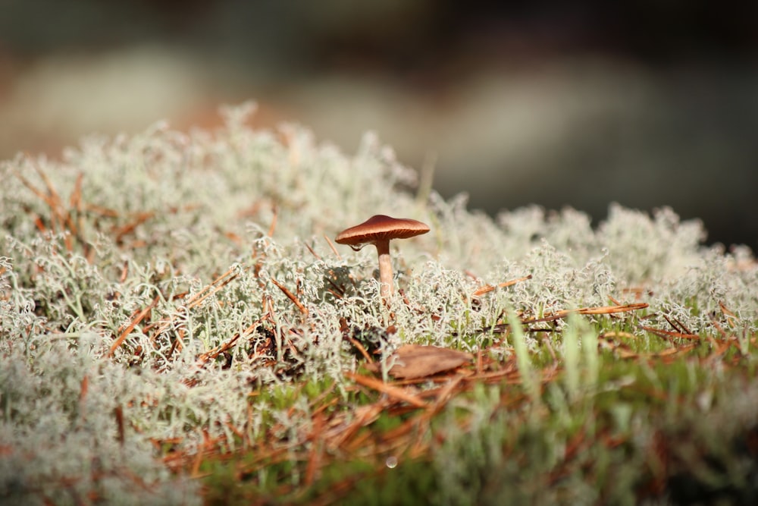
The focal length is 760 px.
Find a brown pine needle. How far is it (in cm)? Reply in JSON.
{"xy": [387, 389], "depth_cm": 19.1}
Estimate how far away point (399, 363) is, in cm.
19.7
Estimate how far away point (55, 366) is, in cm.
19.7
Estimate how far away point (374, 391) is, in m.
0.199
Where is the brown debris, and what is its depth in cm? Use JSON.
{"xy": [424, 361], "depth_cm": 20.0}
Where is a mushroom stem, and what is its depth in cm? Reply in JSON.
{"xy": [384, 268], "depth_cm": 23.9}
